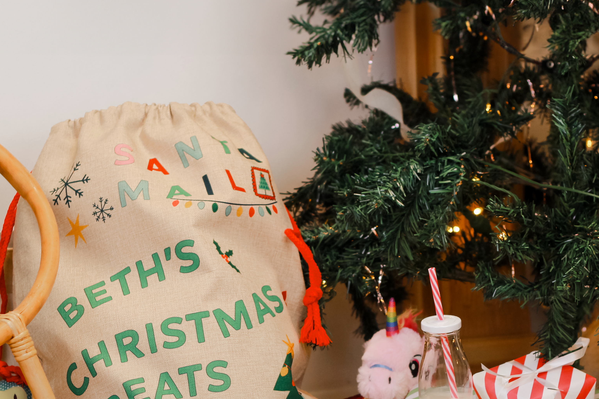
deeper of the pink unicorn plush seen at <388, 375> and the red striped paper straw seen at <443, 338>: pink unicorn plush
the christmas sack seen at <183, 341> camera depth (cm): 129.3
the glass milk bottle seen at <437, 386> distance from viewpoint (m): 1.250
